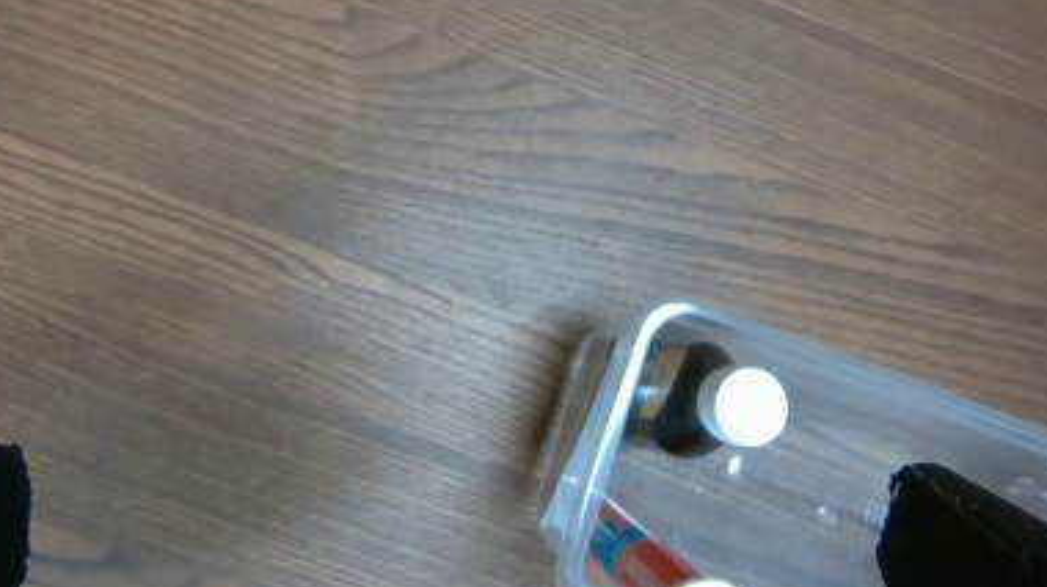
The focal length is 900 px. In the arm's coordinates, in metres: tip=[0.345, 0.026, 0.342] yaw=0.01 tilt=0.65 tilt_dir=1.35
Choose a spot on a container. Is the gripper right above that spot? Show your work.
Container: pixel (764, 511)
Where the gripper would land: (329, 366)
Offset right in the image ≈ 0.223 m
Offset up in the image ≈ -0.073 m
Image right, in the arm's axes = (cos(yaw), sin(yaw)) = (cos(0.01), sin(0.01)) = (1.000, 0.010)
Image up, in the arm's axes = (-sin(yaw), cos(yaw)) = (-0.010, 1.000)
Move = offset right · image right + offset up · image up = 0.223 · (1.000, 0.010) + (-0.073) · (-0.010, 1.000) = (0.224, -0.071) m
New position = tip + move = (0.345, 0.026) + (0.224, -0.071) = (0.569, -0.045) m
Length of the move = √(0.224² + (-0.071)²) = 0.235 m
Lined up (within 0.02 m)? 0.235 ≥ 0.02, so no
